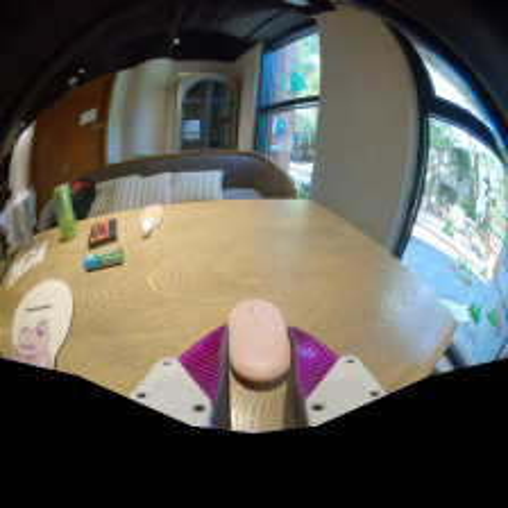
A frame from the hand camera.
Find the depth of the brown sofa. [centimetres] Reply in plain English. In camera coordinates, the brown sofa has a depth of 137.7 centimeters.
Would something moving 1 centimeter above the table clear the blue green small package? No.
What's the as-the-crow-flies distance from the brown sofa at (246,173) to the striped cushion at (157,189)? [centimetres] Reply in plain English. As the crow flies, the brown sofa at (246,173) to the striped cushion at (157,189) is 64.2 centimeters.
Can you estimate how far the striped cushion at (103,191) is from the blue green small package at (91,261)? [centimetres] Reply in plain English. Between the blue green small package at (91,261) and the striped cushion at (103,191), the distance is 128.3 centimeters.
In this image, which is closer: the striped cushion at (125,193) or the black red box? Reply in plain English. Comparing the striped cushion at (125,193) and the black red box, the smaller distance from the camera belongs to the black red box.
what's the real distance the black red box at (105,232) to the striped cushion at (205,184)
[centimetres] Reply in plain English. As the crow flies, the black red box at (105,232) to the striped cushion at (205,184) is 89.6 centimeters.
